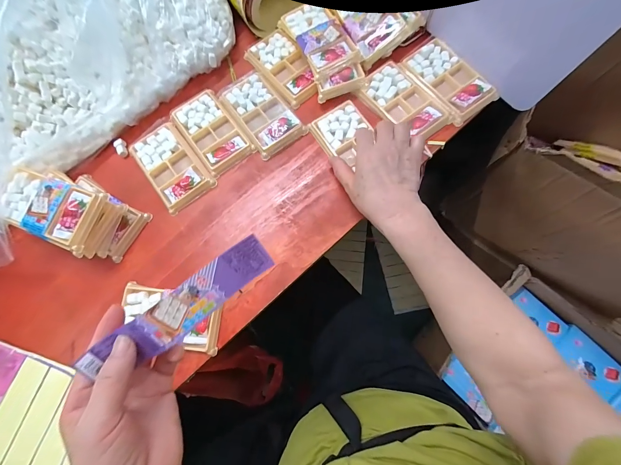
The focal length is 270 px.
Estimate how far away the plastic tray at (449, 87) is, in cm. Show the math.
Endpoints: (421, 46), (478, 112)
True size ~ 12.8 cm
Size in pixels = sqrt((478 - 421)**2 + (112 - 46)**2) = 87 px
Depth = focal length * true size / size in pixels = 270 * 12.8 / 87 = 39.7 cm
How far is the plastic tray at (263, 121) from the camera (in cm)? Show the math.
Endpoints: (236, 80), (285, 147)
True size ~ 12.5 cm
Size in pixels = sqrt((285 - 236)**2 + (147 - 80)**2) = 83 px
Depth = focal length * true size / size in pixels = 270 * 12.5 / 83 = 40.7 cm
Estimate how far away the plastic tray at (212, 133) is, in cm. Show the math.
Endpoints: (188, 100), (236, 164)
True size ~ 12.0 cm
Size in pixels = sqrt((236 - 188)**2 + (164 - 100)**2) = 80 px
Depth = focal length * true size / size in pixels = 270 * 12.0 / 80 = 40.5 cm
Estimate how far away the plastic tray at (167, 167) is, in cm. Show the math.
Endpoints: (149, 132), (195, 199)
True size ~ 12.0 cm
Size in pixels = sqrt((195 - 149)**2 + (199 - 132)**2) = 81 px
Depth = focal length * true size / size in pixels = 270 * 12.0 / 81 = 40.0 cm
